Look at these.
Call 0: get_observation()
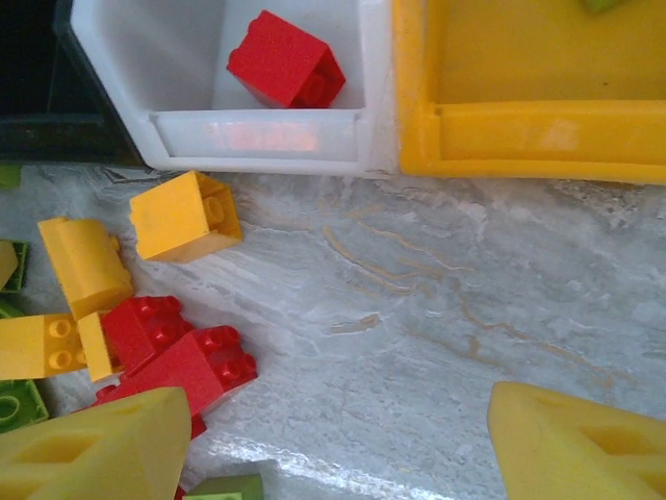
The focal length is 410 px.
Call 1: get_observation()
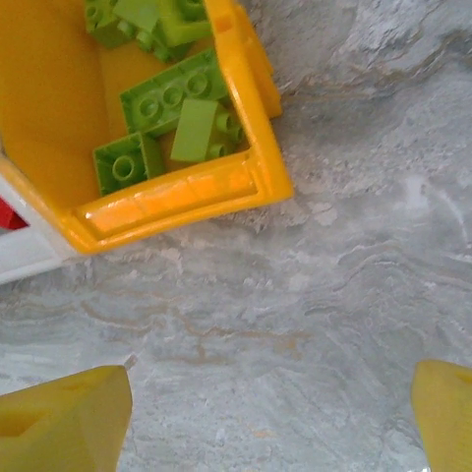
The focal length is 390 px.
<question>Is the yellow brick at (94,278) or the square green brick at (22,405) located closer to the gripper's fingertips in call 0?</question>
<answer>the yellow brick</answer>
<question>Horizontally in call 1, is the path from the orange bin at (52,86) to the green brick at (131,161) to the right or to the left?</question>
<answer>right</answer>
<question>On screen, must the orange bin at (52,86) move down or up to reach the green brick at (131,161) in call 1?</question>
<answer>down</answer>
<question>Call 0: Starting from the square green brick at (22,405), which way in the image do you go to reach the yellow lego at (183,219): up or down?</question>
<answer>up</answer>
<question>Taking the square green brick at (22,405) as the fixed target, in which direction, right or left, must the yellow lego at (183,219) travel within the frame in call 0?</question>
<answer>left</answer>
